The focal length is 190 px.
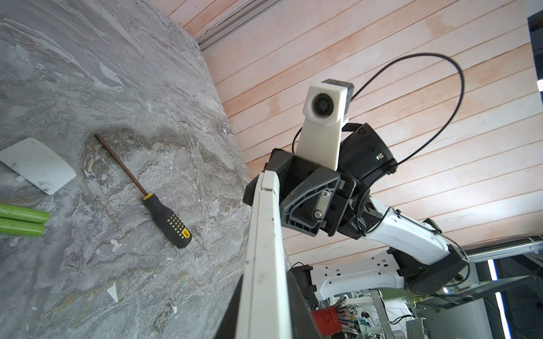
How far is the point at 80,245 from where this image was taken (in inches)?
7.85

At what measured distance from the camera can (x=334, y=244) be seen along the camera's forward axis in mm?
797

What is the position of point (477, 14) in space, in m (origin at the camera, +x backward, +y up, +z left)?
(-0.570, 0.448, -0.634)

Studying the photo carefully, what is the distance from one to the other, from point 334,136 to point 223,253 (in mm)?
346

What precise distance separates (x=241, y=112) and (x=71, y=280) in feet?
2.144

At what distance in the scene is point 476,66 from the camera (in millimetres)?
595

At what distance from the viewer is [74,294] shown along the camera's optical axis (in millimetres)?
183

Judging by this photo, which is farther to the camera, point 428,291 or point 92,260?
point 428,291

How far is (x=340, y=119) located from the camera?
0.594 feet

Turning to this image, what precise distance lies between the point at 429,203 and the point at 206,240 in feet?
2.567

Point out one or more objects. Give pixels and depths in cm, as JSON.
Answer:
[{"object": "black-and-yellow screwdriver", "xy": [167, 214], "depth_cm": 28.8}]

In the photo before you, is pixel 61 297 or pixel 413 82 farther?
pixel 413 82

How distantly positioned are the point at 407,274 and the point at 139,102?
60.7cm

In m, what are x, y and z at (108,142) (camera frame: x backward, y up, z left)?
(-0.261, 0.042, 0.216)

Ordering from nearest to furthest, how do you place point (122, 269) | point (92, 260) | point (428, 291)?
point (92, 260) → point (122, 269) → point (428, 291)

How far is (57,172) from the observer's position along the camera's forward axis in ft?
0.646

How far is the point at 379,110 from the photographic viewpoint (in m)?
0.665

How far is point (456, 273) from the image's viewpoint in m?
0.351
